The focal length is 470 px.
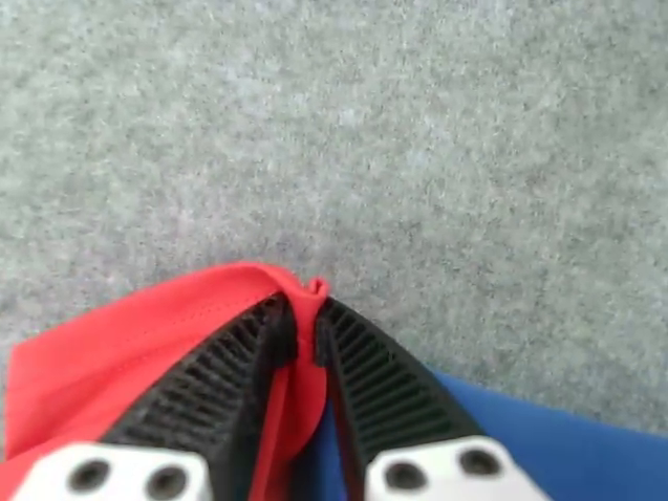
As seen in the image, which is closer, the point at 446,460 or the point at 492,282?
the point at 446,460

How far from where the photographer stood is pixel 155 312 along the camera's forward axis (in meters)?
0.136

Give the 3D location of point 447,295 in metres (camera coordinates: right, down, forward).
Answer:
(0.035, 0.014, 0.147)

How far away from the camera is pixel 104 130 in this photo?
0.141m

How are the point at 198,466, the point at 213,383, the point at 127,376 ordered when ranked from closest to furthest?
the point at 198,466 < the point at 213,383 < the point at 127,376

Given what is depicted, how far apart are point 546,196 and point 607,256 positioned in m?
0.027

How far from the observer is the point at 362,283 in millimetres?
145

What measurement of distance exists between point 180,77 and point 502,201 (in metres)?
0.106

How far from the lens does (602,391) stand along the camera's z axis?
15.0cm

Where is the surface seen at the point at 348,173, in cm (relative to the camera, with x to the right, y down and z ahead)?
(0.5, -2.4, 14.6)

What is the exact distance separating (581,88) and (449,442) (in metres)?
0.125

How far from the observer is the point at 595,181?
152 millimetres

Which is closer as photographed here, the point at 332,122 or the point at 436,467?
the point at 436,467

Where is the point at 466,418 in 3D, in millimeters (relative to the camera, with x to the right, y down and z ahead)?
(24, 31, 87)

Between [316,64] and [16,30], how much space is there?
90 millimetres

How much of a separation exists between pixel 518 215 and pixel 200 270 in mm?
99

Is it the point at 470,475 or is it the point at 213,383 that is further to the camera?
the point at 213,383

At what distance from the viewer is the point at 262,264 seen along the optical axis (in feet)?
0.448

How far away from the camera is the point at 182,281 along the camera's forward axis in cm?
13.6

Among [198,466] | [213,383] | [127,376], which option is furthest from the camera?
[127,376]

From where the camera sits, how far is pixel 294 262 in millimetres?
144

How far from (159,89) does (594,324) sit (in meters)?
0.152

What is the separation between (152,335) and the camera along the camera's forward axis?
5.33 inches
